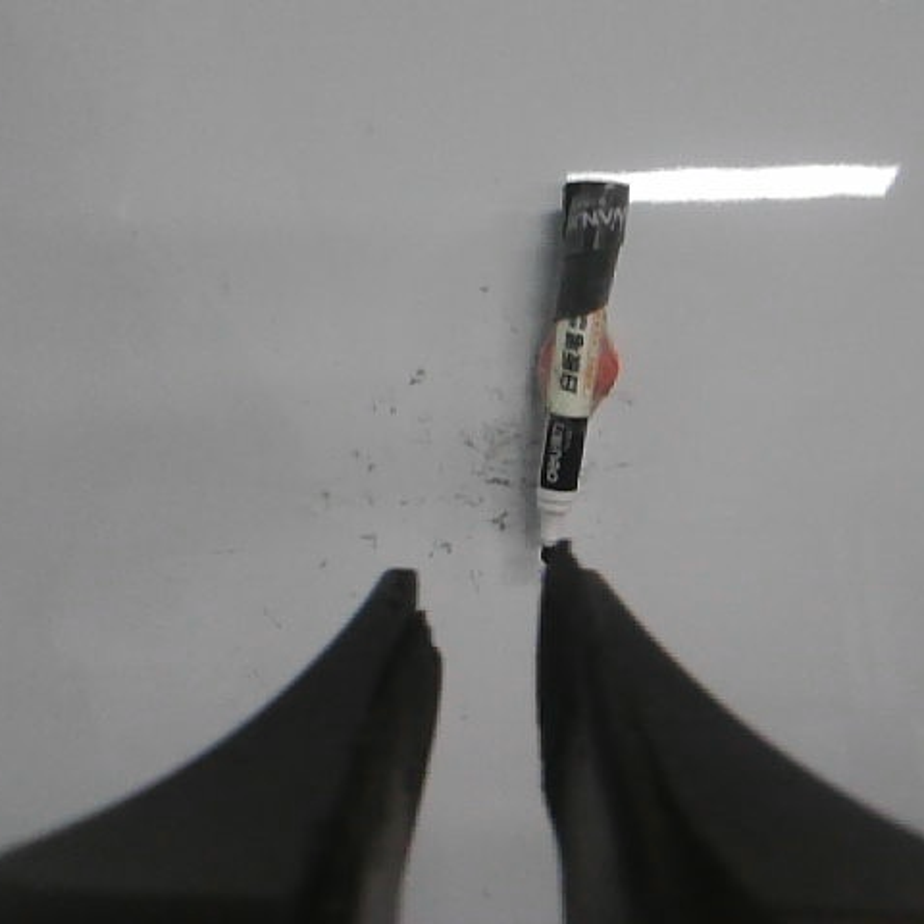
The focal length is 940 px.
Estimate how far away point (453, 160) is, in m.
0.334
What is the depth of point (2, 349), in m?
0.348
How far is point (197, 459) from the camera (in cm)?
35.7
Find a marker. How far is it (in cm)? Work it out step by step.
Position in the image: (595, 203)
Edges: (549, 362), (601, 366)
Span in the image = sqrt((601 - 549)^2 + (366 - 362)^2) = 52 px
True span ≈ 1.8 cm
Depth = focal length * true span / span in the image = 940 * 1.8 / 52 = 32.5 cm
